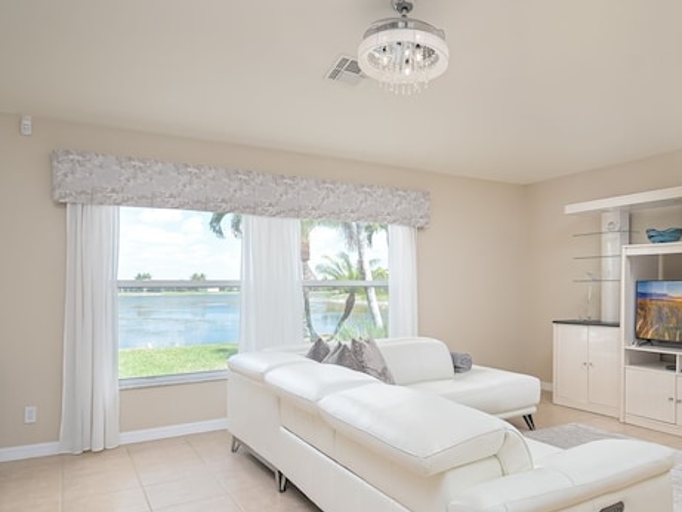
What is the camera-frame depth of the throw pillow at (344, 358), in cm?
365.2
